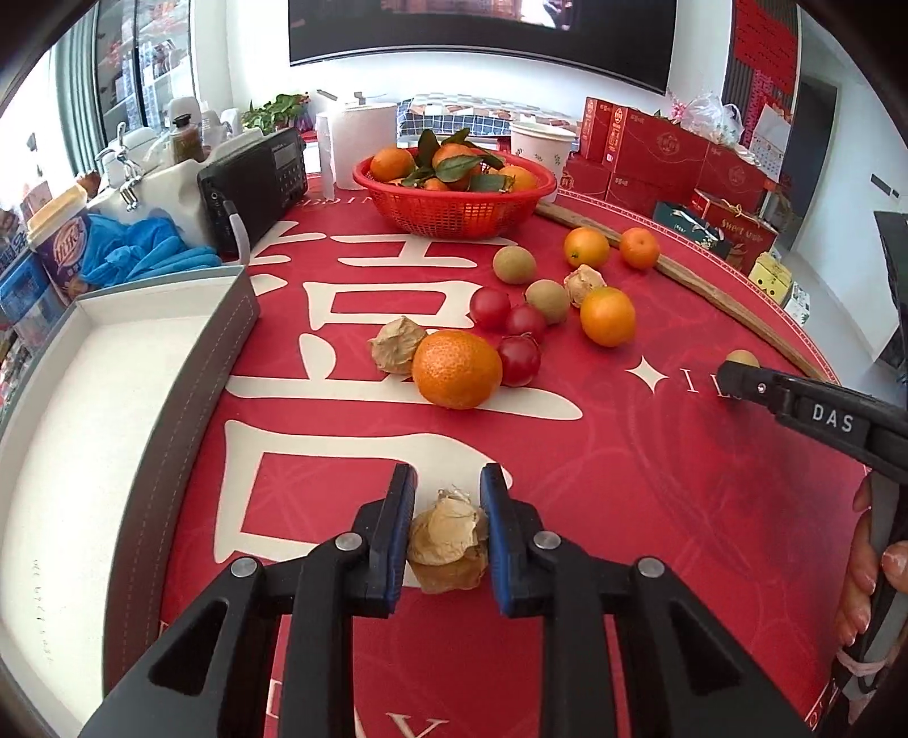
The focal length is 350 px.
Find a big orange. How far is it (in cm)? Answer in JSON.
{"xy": [455, 367], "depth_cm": 12.9}
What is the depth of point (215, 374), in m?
0.145
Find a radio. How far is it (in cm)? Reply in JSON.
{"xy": [263, 177], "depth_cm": 23.5}
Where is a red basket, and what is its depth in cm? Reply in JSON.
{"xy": [417, 211], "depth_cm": 21.9}
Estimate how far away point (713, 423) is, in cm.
15.2
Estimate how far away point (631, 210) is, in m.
1.096
